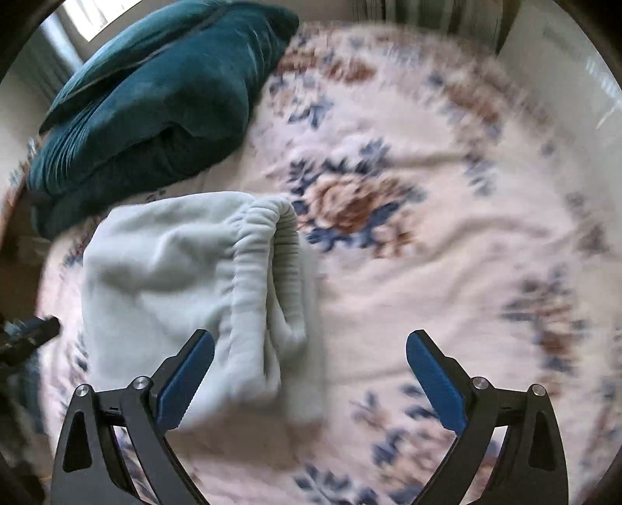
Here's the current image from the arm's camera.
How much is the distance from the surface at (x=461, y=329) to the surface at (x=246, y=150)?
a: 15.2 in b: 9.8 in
a

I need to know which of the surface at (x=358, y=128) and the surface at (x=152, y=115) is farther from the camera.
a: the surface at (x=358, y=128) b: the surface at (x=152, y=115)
a

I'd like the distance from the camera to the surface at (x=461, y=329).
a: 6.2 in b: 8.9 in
b

